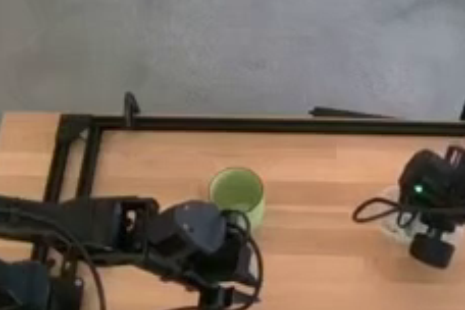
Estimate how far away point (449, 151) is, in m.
1.00
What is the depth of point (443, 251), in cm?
99.0
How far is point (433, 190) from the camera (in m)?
0.88
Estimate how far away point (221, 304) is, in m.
0.85
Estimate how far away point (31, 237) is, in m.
0.72
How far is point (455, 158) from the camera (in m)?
0.99
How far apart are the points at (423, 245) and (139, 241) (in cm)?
43.6
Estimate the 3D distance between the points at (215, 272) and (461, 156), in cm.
42.9
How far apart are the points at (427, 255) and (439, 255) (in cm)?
2.0
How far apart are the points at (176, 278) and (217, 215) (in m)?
0.11
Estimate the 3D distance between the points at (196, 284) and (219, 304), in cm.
4.1
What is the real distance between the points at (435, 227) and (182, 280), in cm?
40.5
